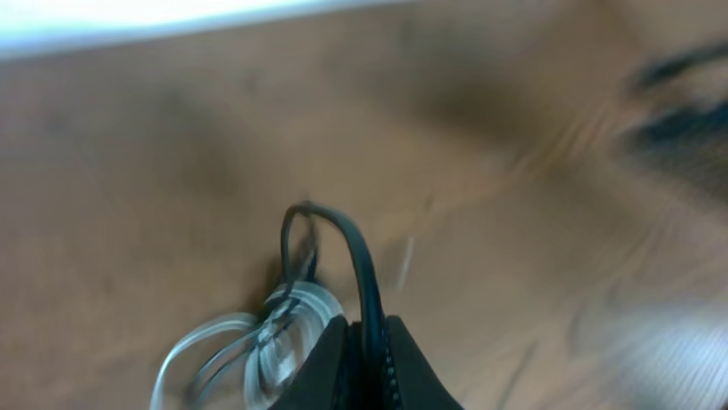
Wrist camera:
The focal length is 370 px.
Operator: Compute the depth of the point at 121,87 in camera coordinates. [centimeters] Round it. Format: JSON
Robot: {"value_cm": 38}
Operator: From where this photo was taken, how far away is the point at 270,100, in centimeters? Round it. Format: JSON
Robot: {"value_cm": 42}
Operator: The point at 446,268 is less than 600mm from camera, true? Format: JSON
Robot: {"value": true}
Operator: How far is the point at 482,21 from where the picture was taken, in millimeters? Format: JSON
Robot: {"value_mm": 568}
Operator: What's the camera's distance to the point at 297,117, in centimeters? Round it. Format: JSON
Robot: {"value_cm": 43}
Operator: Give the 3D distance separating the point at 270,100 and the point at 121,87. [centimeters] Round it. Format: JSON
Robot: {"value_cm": 15}
